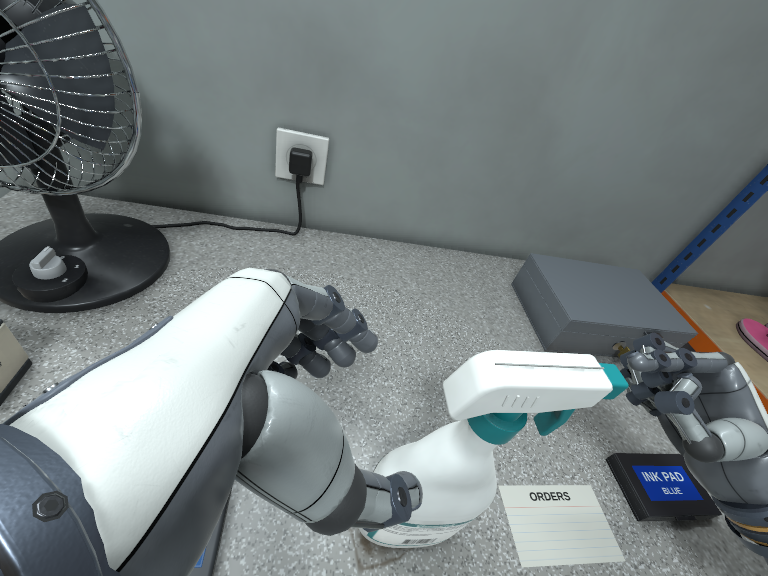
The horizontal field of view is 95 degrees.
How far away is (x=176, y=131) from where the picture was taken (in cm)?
56.3

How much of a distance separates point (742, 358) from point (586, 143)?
551 mm

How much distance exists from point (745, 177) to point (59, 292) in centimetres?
116.8

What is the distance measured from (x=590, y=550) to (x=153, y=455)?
48.8 centimetres

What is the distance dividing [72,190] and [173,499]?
0.483m

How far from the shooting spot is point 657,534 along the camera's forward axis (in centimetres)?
41.5

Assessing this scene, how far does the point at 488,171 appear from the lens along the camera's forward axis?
65.2cm

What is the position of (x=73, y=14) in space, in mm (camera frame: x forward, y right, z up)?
(311, -273, 240)

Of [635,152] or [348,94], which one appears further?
[635,152]

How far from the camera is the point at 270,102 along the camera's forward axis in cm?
54.5

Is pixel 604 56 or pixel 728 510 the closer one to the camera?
pixel 728 510

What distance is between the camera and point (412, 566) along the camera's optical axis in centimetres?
33.8

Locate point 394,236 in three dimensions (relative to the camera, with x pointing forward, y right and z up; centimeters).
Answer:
(73.4, 2.2, 10.7)

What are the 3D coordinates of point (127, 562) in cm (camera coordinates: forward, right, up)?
(5.6, -4.0, -4.3)

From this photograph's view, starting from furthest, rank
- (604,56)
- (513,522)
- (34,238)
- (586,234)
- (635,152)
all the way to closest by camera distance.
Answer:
(586,234) → (635,152) → (604,56) → (34,238) → (513,522)

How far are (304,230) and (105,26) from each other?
16.21 inches

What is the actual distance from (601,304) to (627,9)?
43.2 cm

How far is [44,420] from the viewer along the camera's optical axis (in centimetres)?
6.3

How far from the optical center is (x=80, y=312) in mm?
452

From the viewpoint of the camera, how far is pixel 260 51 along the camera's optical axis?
50.0 cm

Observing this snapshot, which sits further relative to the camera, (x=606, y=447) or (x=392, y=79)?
(x=392, y=79)

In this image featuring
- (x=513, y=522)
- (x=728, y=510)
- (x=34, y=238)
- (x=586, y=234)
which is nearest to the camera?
(x=728, y=510)

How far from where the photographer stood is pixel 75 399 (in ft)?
0.217
